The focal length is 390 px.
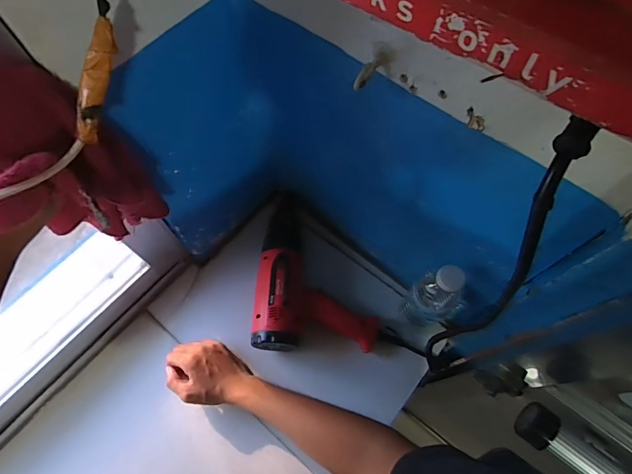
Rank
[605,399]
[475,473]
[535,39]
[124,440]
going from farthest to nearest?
[124,440] → [605,399] → [475,473] → [535,39]

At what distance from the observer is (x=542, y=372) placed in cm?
45.1

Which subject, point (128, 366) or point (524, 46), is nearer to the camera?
point (524, 46)

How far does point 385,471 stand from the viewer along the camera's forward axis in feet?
1.199

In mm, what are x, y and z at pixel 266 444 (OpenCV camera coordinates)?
(-73, 302, 565)

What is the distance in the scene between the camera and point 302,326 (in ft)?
1.976

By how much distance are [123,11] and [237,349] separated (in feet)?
1.562

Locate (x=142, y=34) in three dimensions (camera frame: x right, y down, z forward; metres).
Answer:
(-0.157, -0.183, 0.352)

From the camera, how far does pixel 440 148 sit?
363 mm

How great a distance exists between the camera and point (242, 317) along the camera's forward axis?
2.131ft

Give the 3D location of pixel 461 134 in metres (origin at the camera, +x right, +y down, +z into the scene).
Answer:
(0.121, -0.086, 0.326)

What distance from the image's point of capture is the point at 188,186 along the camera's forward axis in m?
0.537

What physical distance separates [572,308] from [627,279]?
0.084 meters

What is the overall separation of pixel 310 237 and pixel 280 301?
0.152m

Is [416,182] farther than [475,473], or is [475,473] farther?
[416,182]

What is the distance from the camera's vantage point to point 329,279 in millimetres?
680

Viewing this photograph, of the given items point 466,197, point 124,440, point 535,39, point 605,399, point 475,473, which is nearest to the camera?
point 535,39

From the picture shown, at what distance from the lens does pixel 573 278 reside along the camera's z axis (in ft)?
1.062

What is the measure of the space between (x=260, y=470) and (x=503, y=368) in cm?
36.0

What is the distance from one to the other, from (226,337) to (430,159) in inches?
17.02

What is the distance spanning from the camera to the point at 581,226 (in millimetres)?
319

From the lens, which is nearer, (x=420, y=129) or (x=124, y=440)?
(x=420, y=129)

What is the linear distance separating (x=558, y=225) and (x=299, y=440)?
1.182 ft
